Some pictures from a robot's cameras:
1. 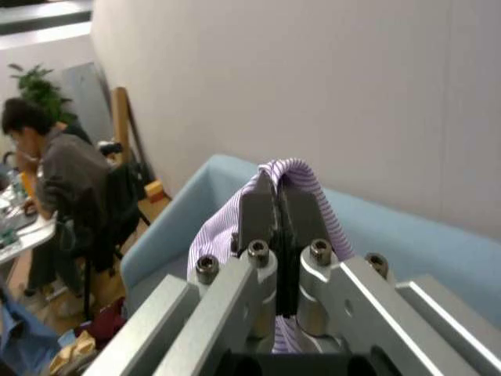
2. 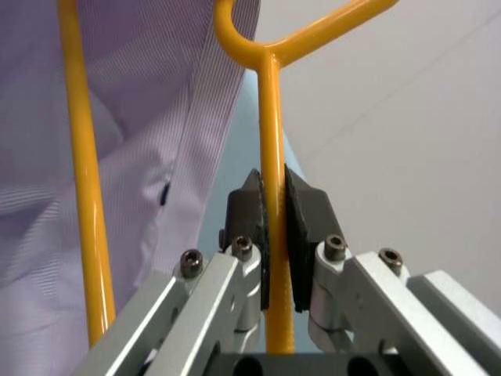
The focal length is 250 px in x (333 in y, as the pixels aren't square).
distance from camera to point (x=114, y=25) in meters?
approx. 0.16 metres
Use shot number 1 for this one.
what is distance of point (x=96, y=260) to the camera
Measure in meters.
approx. 1.73 metres
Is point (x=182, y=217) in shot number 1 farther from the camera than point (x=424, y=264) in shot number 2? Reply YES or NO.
YES
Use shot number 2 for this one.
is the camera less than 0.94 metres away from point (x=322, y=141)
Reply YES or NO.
YES
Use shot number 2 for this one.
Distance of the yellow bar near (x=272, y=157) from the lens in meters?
approx. 0.12 metres
